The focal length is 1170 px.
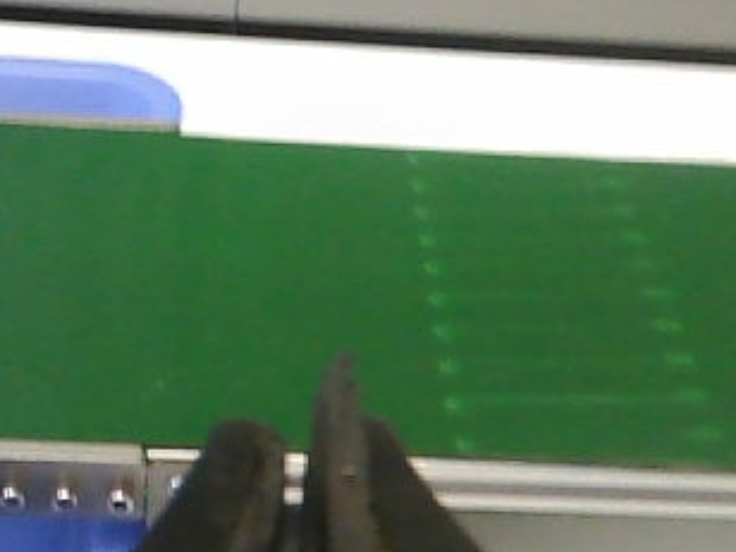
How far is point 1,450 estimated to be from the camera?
1.025ft

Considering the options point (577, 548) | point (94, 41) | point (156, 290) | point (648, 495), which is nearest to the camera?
point (648, 495)

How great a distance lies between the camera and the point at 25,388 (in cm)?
33.0

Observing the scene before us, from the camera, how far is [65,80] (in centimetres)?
50.5

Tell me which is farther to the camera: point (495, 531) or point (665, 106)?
point (665, 106)

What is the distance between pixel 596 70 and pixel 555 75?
0.02 metres

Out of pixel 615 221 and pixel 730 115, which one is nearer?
pixel 615 221

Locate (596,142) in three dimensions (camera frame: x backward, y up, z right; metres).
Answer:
(-0.578, 0.066, 0.111)

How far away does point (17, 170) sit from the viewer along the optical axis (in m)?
0.40

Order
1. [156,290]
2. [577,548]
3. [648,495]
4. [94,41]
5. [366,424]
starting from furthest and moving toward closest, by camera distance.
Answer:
[94,41], [577,548], [156,290], [648,495], [366,424]

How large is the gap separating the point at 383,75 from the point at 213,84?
0.09 meters

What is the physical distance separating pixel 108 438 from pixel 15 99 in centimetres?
24.0

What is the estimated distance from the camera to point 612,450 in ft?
1.12

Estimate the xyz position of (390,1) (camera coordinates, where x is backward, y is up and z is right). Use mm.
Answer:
(-601, 142, 12)

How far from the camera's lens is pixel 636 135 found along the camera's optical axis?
0.58 metres

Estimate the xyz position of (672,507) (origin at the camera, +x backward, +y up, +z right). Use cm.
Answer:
(-35.0, -6.7, 8.8)

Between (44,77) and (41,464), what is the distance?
241mm

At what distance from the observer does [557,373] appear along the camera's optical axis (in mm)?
361

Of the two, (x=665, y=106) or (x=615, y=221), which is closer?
(x=615, y=221)

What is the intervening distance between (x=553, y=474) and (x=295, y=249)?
0.11m

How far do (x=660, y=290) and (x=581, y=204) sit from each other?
4.7 centimetres

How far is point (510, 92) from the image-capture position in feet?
1.98

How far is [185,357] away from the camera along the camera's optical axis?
347 millimetres
